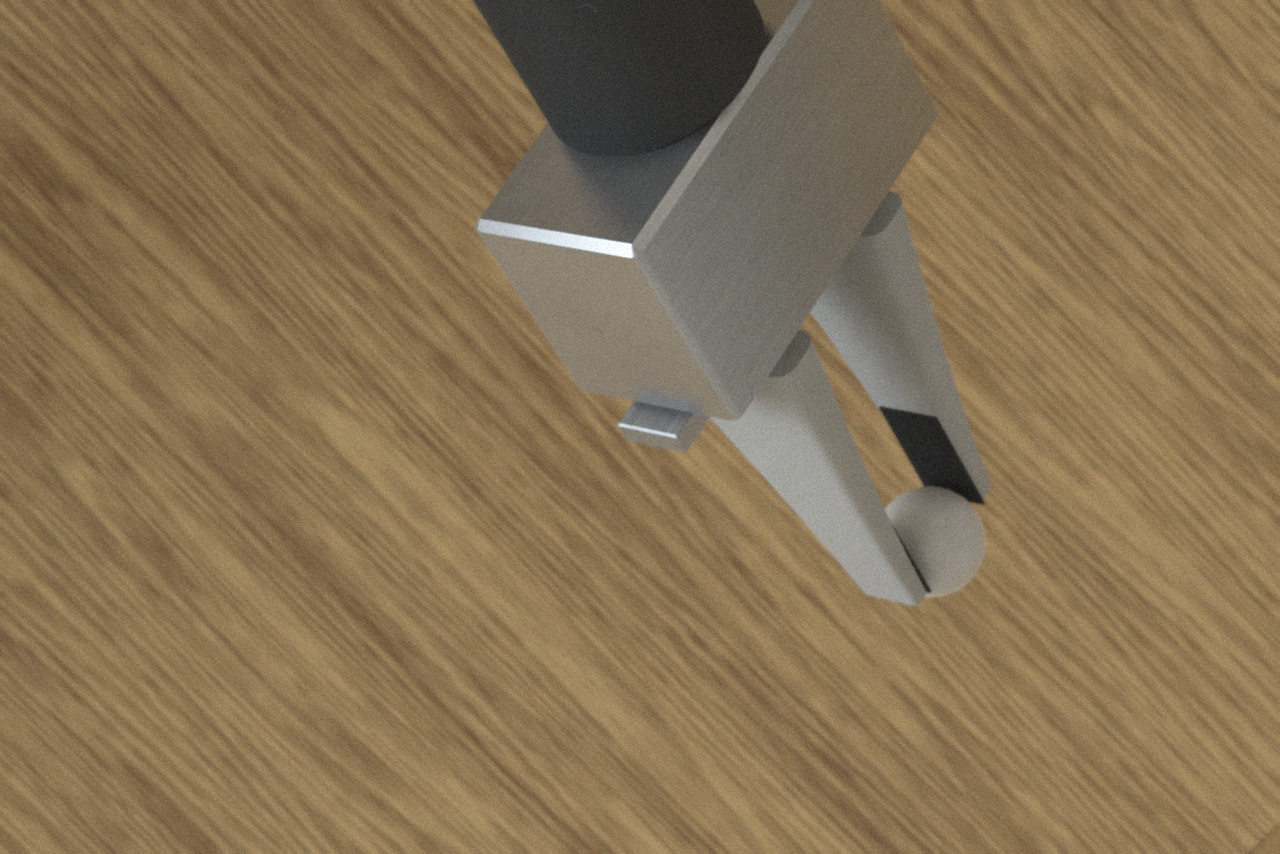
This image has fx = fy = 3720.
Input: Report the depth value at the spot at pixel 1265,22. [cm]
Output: 121.5 centimetres
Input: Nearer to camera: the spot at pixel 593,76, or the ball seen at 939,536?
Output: The spot at pixel 593,76
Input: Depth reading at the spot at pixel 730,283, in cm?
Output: 77.8 centimetres
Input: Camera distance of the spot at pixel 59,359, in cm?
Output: 121.7 centimetres
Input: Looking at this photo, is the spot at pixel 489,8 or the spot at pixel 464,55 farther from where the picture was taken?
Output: The spot at pixel 464,55
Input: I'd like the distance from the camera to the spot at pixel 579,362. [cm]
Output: 80.5 centimetres
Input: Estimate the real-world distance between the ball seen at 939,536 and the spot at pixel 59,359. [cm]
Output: 43.1 centimetres
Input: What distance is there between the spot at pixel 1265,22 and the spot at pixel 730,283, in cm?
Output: 48.6 centimetres
